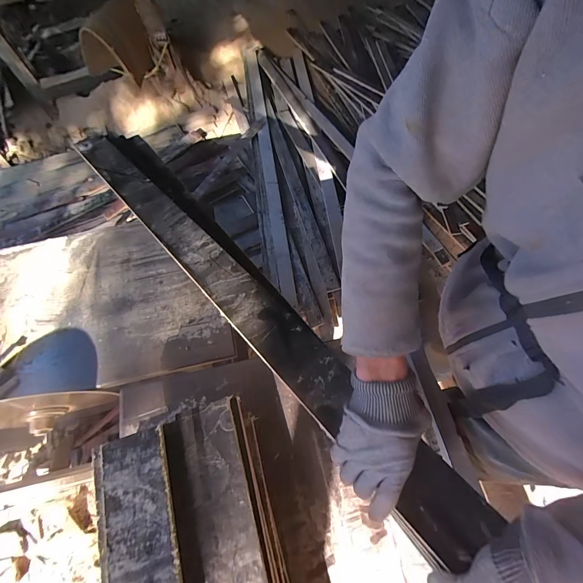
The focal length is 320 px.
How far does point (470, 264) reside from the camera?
0.456m

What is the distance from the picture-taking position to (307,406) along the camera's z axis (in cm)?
45.3

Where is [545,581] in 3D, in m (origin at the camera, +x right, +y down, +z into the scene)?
(0.223, 0.254, 0.286)

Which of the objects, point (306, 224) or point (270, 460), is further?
point (306, 224)

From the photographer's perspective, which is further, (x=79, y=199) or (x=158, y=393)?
(x=79, y=199)

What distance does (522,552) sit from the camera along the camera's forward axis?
305 millimetres

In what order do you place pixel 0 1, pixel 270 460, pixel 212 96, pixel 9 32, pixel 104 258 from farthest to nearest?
1. pixel 212 96
2. pixel 9 32
3. pixel 0 1
4. pixel 104 258
5. pixel 270 460

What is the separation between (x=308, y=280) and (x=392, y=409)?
1.077 m

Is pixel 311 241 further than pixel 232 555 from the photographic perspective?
Yes

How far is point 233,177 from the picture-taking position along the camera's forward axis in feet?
5.811

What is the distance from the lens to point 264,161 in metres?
1.734

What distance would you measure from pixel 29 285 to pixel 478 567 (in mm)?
913

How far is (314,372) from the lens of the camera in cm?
47.7

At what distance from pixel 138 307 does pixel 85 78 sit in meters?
1.785

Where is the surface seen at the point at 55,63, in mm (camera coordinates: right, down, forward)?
(-1383, -1336, 1858)

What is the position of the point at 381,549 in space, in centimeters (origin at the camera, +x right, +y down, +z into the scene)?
(14.0, 40.1, 51.0)

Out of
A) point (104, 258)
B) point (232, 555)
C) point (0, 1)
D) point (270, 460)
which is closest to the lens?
point (232, 555)

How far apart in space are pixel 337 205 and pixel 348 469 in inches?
55.39

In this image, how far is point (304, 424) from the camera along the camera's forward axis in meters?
0.590

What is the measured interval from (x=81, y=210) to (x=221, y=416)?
5.008 ft

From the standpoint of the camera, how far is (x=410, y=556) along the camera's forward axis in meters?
0.502

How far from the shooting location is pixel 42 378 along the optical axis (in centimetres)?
62.6

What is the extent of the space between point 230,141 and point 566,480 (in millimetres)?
2055
